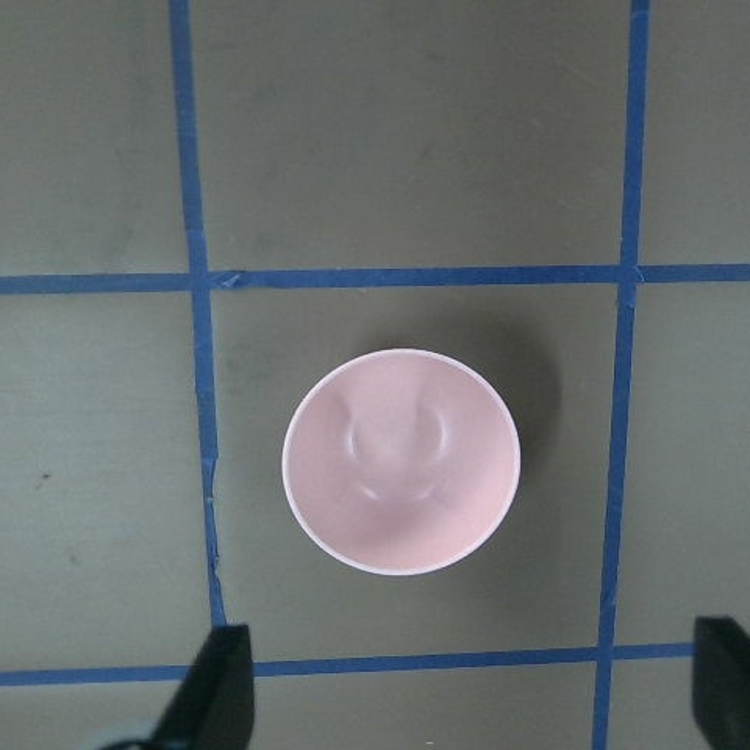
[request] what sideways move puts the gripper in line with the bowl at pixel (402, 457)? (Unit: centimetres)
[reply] It's 2.1 cm left.
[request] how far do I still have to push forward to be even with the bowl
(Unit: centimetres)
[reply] 25.6 cm.
